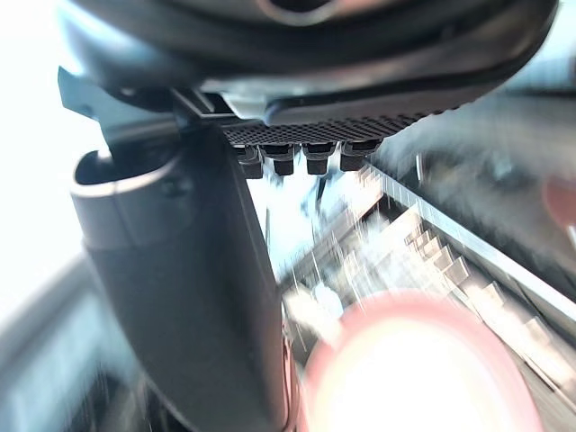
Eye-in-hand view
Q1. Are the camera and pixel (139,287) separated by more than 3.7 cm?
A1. Yes

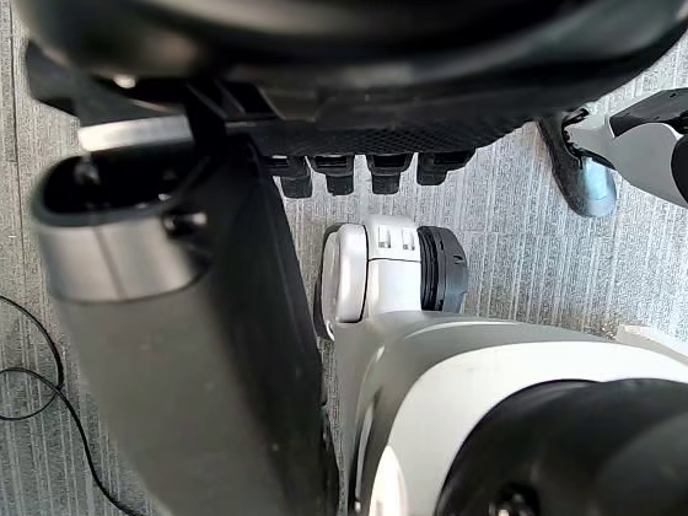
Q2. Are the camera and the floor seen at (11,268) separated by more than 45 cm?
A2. Yes

